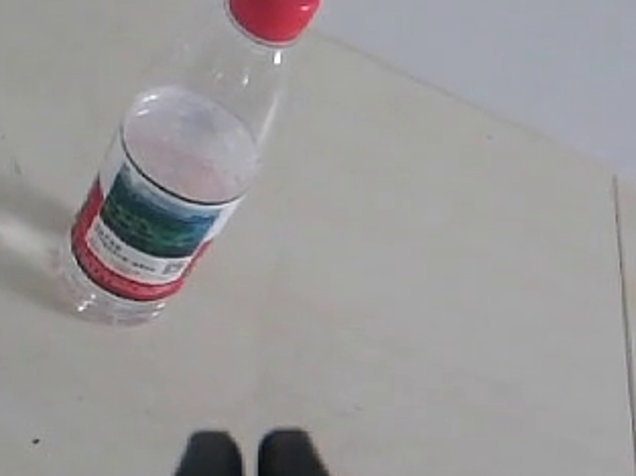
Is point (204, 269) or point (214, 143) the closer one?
point (214, 143)

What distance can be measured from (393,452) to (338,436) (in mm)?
33

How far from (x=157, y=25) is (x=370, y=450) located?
0.302 m

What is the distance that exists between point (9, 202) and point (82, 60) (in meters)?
0.119

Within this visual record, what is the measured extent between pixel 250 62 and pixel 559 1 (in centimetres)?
34.0

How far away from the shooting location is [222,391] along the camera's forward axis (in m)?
0.519

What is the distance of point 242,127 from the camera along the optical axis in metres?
0.405

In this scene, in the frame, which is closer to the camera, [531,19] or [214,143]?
[214,143]

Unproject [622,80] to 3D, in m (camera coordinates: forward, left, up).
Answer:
(0.698, -0.207, 0.107)

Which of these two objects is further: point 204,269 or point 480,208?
point 480,208

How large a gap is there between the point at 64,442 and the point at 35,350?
1.92 inches

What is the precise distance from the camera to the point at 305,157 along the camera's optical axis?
2.090 feet

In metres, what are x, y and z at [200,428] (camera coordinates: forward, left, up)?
(0.502, 0.059, -0.096)

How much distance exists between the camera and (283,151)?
63.1cm

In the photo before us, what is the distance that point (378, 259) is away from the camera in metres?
0.618

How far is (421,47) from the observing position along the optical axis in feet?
2.303

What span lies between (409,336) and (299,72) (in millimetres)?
200

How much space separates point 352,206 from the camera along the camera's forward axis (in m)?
0.632

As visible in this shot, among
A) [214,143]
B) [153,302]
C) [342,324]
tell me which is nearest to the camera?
[214,143]

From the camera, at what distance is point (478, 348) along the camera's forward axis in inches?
24.17

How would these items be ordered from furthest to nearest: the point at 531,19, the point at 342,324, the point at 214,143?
the point at 531,19
the point at 342,324
the point at 214,143

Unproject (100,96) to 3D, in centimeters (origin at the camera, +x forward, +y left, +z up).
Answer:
(59.0, 12.9, 8.4)

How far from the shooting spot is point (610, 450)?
0.617 meters
